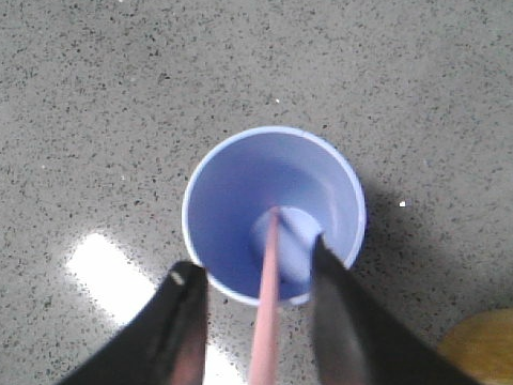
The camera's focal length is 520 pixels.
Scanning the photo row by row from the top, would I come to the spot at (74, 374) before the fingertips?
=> No
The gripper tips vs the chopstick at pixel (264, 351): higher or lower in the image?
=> Higher
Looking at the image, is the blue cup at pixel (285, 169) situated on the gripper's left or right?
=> Right
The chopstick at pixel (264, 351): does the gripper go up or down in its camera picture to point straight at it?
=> Down
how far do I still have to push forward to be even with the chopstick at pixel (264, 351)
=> 32 millimeters
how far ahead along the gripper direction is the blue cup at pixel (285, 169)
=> 152 millimeters
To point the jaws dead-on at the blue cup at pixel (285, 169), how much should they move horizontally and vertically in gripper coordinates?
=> Right by 17 millimeters; down by 32 millimeters
